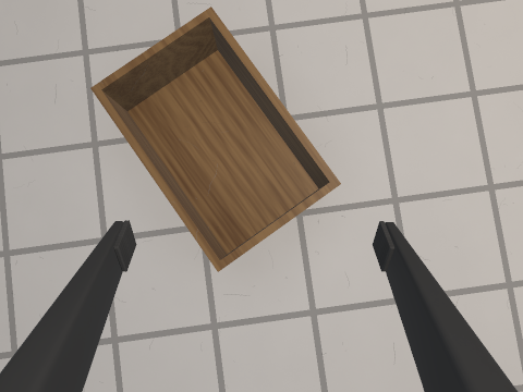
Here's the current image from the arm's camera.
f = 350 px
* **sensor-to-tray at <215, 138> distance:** 211 millimeters
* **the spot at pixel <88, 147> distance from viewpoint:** 214 millimeters
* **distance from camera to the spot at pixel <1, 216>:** 211 millimeters
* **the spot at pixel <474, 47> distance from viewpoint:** 218 millimeters
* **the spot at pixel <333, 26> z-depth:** 219 millimeters
